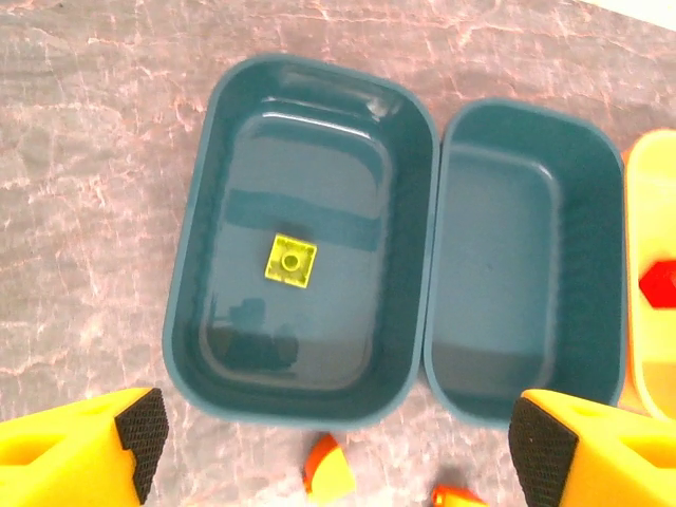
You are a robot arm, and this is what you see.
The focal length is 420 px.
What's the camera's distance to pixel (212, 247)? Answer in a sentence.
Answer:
Pixel (212, 247) sits about 0.314 m away.
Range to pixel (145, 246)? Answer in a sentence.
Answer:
It's roughly 0.313 m from the lens.
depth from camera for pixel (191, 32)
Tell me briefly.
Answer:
Looks like 0.343 m.
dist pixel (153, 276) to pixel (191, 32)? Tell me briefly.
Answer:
Looks like 0.204 m.
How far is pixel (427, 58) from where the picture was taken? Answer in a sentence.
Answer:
It's roughly 0.387 m from the lens.
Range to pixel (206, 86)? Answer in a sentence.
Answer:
The depth is 0.339 m.
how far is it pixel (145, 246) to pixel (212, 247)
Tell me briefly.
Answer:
roughly 0.051 m
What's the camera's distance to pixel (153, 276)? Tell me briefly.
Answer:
Roughly 0.311 m.
